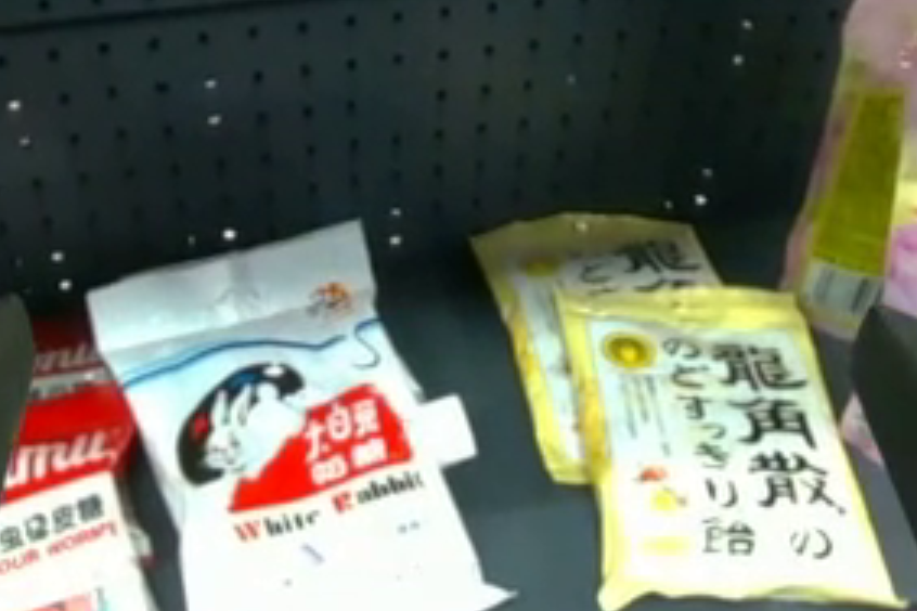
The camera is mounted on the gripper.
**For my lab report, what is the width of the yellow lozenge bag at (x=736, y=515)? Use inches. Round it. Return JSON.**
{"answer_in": 5}

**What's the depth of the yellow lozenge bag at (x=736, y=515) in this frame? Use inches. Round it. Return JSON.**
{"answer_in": 19}

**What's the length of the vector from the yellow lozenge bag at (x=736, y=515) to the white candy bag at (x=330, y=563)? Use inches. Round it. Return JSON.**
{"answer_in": 7}

